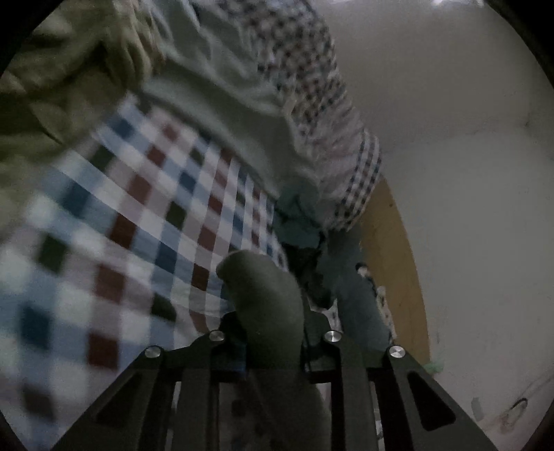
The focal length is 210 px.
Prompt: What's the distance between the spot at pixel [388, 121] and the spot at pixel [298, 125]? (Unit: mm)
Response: The direct distance between the spot at pixel [388, 121] and the spot at pixel [298, 125] works out to 970 millimeters.

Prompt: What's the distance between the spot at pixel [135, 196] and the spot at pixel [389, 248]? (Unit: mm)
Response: The direct distance between the spot at pixel [135, 196] and the spot at pixel [389, 248] works out to 1169 millimeters.

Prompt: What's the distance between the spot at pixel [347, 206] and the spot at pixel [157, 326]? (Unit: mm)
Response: The direct distance between the spot at pixel [347, 206] and the spot at pixel [157, 326] works out to 724 millimeters.

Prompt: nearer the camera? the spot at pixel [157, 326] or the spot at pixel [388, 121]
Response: Of the spot at pixel [157, 326] and the spot at pixel [388, 121], the one in front from the camera's view is the spot at pixel [157, 326].

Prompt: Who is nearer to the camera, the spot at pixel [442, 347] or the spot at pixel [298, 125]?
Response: Of the spot at pixel [298, 125] and the spot at pixel [442, 347], the one nearer the lens is the spot at pixel [298, 125].

